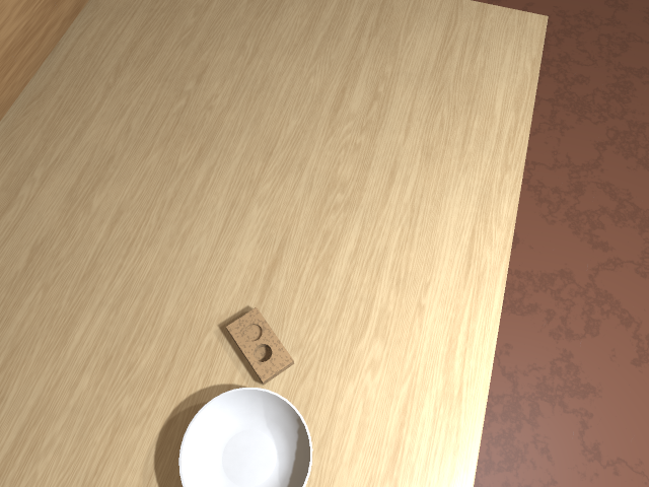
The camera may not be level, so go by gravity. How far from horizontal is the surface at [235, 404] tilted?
around 49°
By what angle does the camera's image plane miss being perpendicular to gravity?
around 28°
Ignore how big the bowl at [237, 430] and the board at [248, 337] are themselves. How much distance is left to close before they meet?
around 2.6 centimeters
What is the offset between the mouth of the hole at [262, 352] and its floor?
around 1.4 centimeters
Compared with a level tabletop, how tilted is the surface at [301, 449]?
around 51°
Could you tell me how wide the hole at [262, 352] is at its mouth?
around 2.8 centimeters
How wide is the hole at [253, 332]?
around 2.8 centimeters
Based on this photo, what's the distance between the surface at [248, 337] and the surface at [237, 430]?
around 13.8 centimeters
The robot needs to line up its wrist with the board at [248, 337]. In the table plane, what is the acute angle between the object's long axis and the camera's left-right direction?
around 54°
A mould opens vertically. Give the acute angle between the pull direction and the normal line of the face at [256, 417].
around 32°
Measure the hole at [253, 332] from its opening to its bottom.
around 0.5 centimeters
